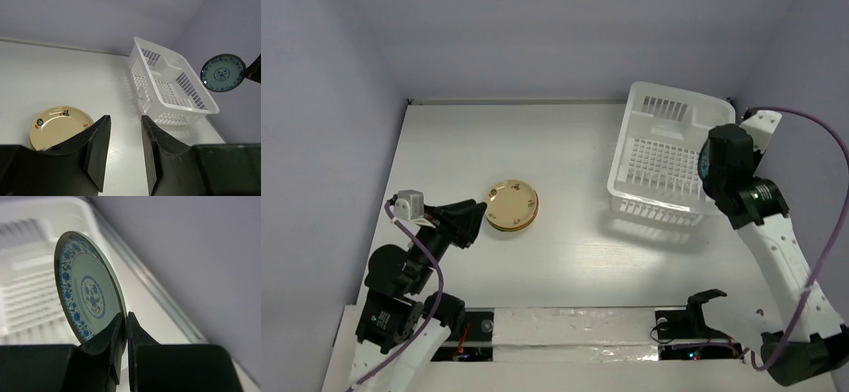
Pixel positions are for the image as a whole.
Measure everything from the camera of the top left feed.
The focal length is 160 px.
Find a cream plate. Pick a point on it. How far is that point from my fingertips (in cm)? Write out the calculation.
Where the fingertips would meet: pixel (125, 117), depth ~ 14.9 cm
Cream plate: pixel (61, 124), depth ~ 41.8 cm
Ahead = object depth - fingertip depth = 41.8 - 14.9 = 26.9 cm
Right of the fingertips ~ -17.9 cm
Down from the fingertips ~ 4.7 cm
Total distance = sqrt(ahead**2 + right**2 + down**2) = sqrt(26.9**2 + (-17.9)**2 + 4.7**2) = 32.7 cm
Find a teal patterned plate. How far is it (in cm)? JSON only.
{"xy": [223, 73], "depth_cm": 57.8}
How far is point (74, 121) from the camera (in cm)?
43.6
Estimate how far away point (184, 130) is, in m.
0.669
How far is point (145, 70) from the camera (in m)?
0.593
